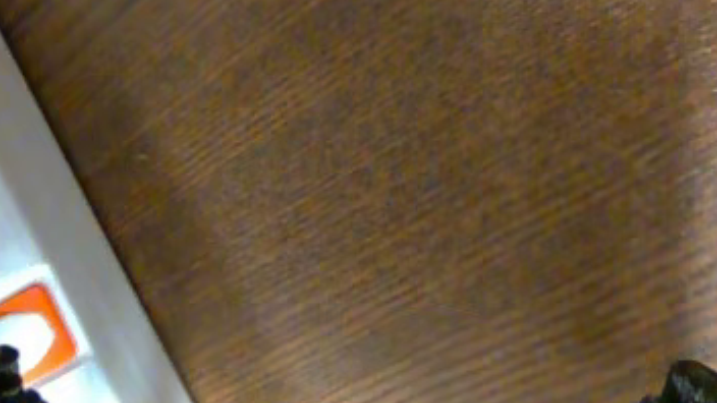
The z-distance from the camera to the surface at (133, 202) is 14 cm.
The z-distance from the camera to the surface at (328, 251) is 13 cm.
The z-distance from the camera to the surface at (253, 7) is 12 cm.
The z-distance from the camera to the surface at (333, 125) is 12 cm.
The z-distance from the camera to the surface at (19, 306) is 12 cm.
